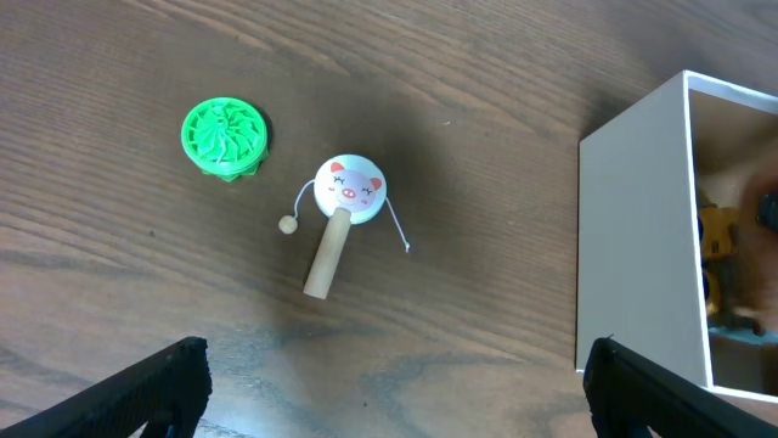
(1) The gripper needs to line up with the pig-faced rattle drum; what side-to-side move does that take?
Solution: left by 2.9 cm
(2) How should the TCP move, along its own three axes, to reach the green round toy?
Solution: left by 10.6 cm, up by 1.4 cm and forward by 17.6 cm
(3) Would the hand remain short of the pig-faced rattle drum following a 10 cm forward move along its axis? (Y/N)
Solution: Y
